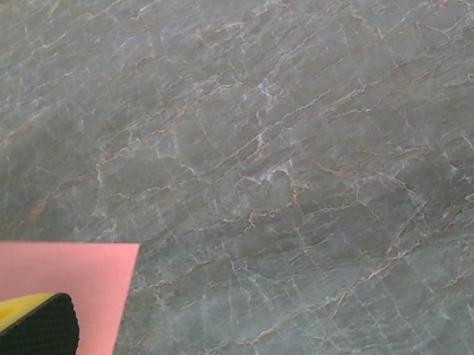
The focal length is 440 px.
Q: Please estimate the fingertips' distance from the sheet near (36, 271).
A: 29.9 centimeters
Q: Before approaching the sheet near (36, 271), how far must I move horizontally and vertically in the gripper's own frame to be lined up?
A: left 18.6 centimeters, down 14.9 centimeters
